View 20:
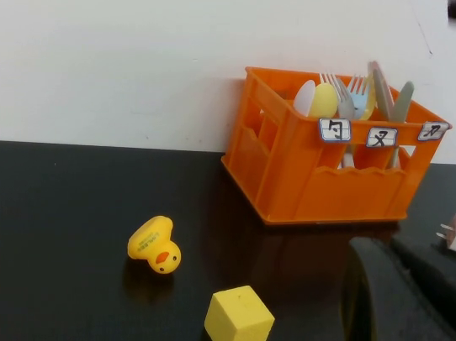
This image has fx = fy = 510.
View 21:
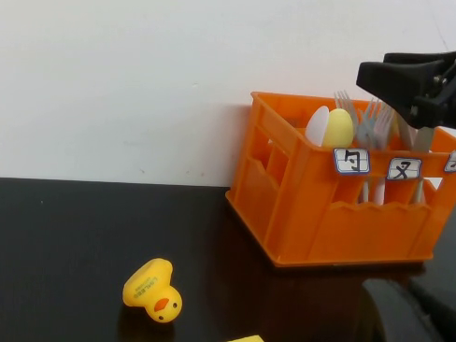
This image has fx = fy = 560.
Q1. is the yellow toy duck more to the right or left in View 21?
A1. left

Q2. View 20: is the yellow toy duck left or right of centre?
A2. left

